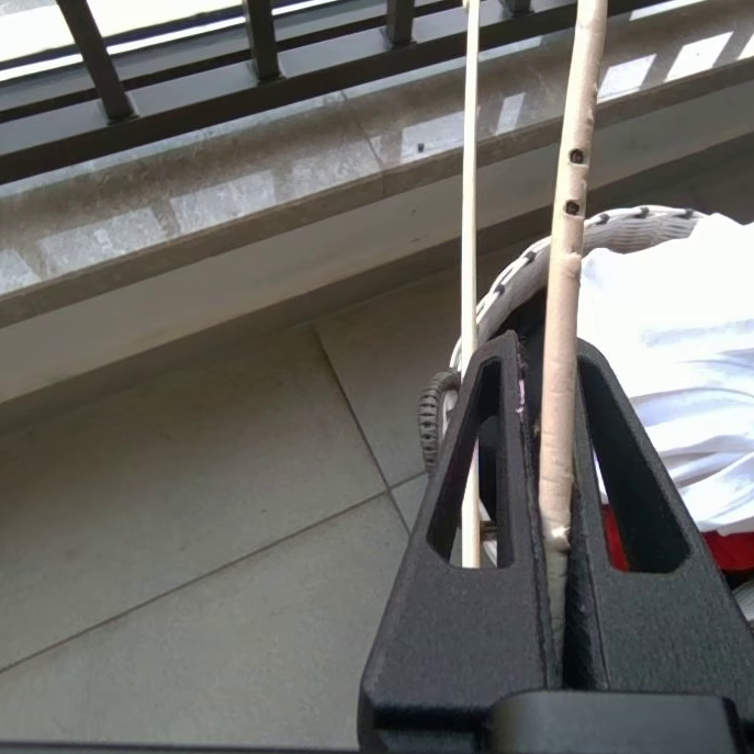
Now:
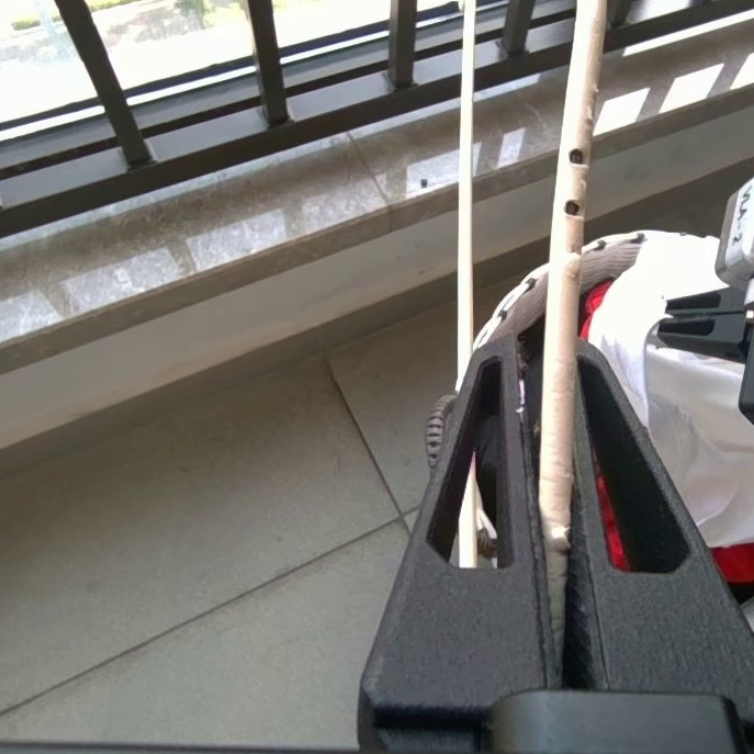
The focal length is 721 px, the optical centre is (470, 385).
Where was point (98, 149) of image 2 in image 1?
[76, 101]
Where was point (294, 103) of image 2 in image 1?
[286, 58]
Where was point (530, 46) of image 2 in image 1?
[535, 6]
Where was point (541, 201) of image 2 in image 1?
[543, 169]
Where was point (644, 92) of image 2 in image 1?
[650, 59]
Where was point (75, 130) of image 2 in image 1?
[52, 78]
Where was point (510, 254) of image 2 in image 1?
[510, 222]
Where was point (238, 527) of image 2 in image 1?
[222, 497]
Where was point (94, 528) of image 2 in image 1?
[73, 495]
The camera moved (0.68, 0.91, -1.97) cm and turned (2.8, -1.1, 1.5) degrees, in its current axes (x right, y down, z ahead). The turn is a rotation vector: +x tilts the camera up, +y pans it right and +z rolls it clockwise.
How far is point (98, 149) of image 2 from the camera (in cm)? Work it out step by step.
Same point in image 1: (76, 101)
Lens distortion: small
Without the rotation = (76, 101) rotated by (-2.8, 1.1, -1.5) degrees = (94, 153)
Parallax in x = 94 - 98 = -4 px, too small to triangulate
Estimated depth: about 62.5 cm
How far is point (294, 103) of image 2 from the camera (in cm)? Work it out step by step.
Same point in image 1: (286, 58)
Lens distortion: small
Without the rotation = (286, 58) rotated by (-2.8, 1.1, -1.5) degrees = (296, 106)
Parallax in y = 106 - 103 = 3 px, too small to triangulate
Estimated depth: about 66.7 cm
